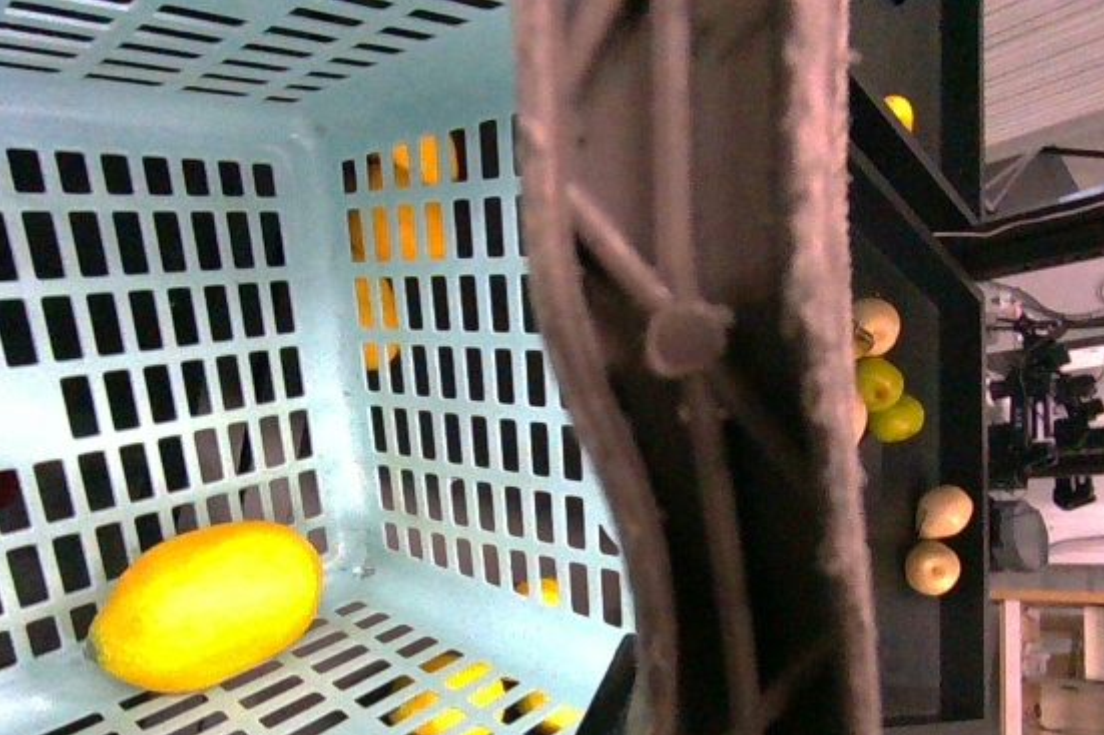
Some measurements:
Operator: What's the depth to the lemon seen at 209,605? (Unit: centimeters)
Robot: It's about 28.1 centimeters away.
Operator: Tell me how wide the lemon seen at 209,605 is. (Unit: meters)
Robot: I'd put it at 0.055 meters.
